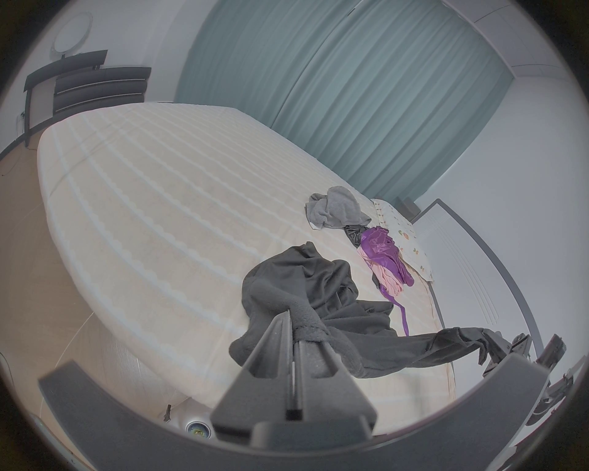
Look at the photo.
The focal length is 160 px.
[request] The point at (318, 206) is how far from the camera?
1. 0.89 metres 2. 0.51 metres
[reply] 2
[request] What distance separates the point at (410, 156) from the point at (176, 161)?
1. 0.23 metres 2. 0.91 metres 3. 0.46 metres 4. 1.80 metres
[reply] 4
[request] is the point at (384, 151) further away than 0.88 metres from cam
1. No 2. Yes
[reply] 2
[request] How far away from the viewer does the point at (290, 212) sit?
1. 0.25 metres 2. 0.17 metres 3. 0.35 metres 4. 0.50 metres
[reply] 4
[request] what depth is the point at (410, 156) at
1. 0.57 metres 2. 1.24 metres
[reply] 2
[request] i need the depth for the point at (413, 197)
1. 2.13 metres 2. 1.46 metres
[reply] 2
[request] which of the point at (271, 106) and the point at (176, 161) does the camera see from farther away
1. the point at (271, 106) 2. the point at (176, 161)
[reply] 1
